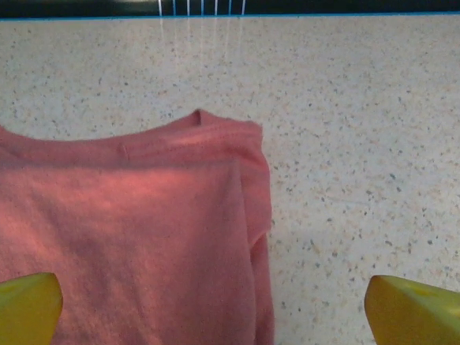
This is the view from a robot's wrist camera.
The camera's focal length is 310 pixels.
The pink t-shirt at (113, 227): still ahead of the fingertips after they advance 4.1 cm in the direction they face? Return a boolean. true
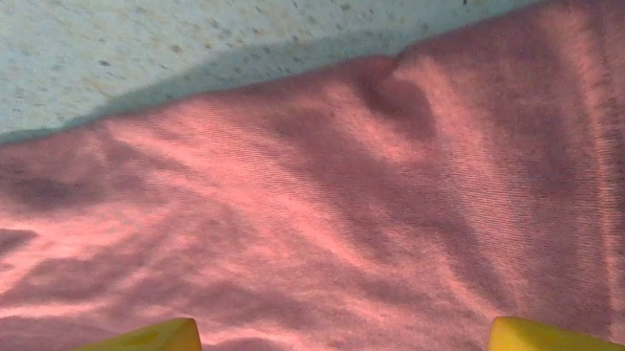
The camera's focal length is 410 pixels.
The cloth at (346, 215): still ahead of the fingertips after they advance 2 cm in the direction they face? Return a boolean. true
